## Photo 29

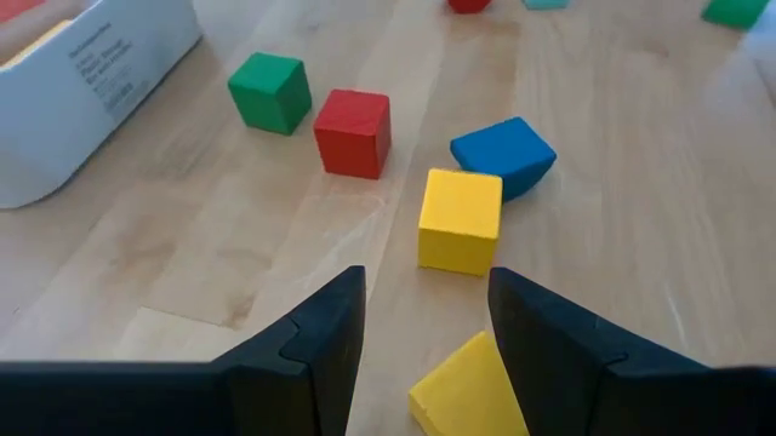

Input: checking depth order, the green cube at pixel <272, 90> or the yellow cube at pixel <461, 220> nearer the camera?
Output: the yellow cube
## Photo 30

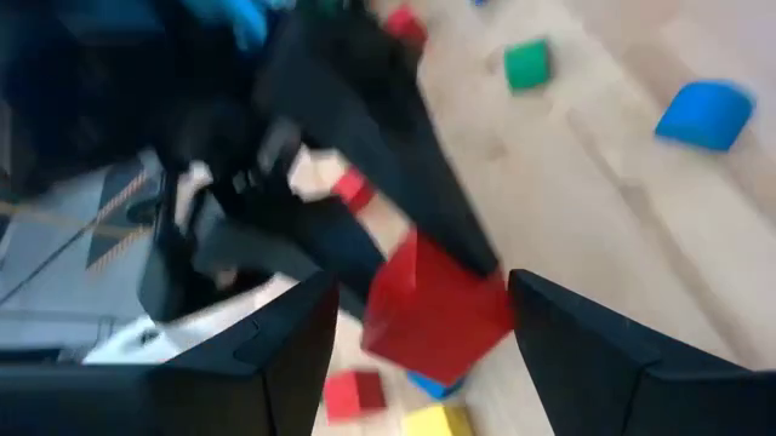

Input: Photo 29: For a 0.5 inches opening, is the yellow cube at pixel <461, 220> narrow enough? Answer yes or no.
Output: no
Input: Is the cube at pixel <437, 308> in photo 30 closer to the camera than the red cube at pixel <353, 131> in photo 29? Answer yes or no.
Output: yes
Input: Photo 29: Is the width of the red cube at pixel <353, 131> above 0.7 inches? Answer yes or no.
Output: yes
